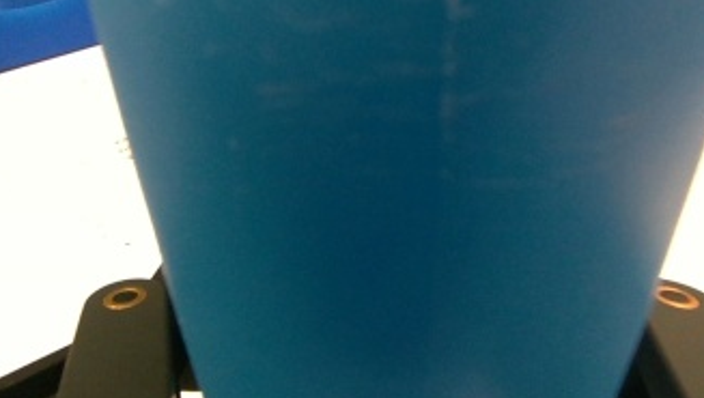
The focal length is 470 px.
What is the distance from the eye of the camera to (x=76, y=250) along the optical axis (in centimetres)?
19.0

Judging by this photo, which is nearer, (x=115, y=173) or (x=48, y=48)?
(x=115, y=173)

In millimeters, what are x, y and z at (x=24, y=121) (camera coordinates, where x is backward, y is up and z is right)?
(-295, 51, -216)

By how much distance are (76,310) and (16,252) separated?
0.05 m

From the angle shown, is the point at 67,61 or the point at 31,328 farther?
the point at 67,61

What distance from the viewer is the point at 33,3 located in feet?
1.20

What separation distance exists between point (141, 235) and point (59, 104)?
0.18 m

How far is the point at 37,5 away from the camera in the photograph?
1.209ft

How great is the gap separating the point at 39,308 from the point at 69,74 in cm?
27.0

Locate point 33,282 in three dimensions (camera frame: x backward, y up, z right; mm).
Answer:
(-176, -33, -124)

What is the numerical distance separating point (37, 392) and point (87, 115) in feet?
0.88

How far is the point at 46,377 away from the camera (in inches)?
2.97

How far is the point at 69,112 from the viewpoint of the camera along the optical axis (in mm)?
302

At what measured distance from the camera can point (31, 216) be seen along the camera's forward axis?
8.27 inches

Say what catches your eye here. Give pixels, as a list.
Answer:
- bottle (433, 177)

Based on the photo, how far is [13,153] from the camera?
260 millimetres

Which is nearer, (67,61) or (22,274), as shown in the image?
(22,274)

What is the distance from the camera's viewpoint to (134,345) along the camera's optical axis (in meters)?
0.07
